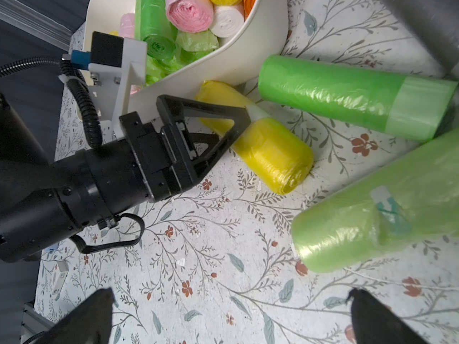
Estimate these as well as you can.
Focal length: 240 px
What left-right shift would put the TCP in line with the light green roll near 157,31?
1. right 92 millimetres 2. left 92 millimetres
2
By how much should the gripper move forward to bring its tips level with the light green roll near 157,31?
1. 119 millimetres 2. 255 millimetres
2
